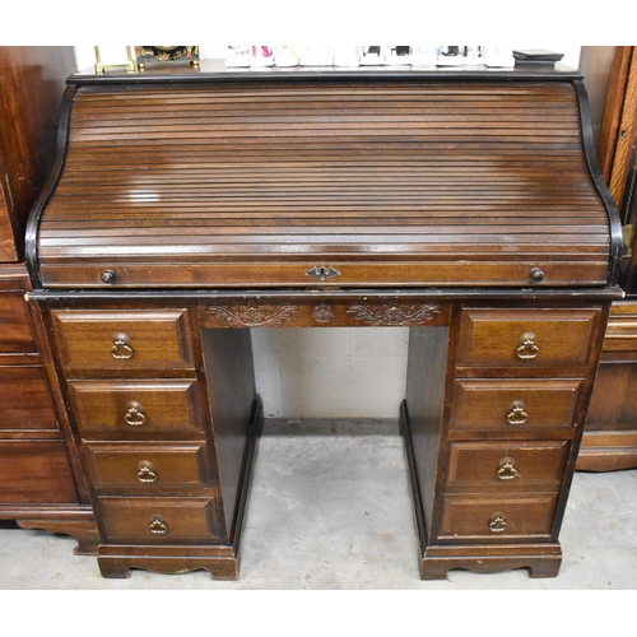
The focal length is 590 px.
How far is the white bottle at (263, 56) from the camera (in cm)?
170.9
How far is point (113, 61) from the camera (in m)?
1.742
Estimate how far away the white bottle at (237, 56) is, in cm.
171.6
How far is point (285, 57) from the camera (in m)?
1.714
